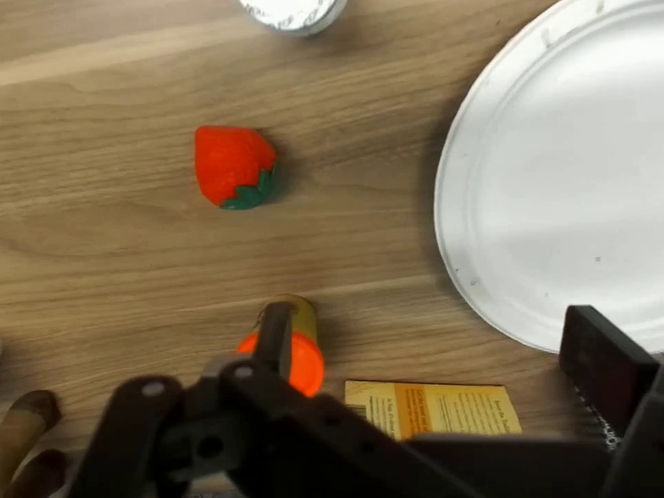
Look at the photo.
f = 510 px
- Let me know the depth of the red strawberry at (234,165).
- 24.8 cm.
- From the camera's point of view, is the surface at (242,50) more than 63 cm away? True or false?
- False.
- The surface at (274,280) vs the surface at (402,67), which is nearer the lens?
- The surface at (402,67).
- what is distance of the surface at (558,90) to the camera
- 26.6 cm.
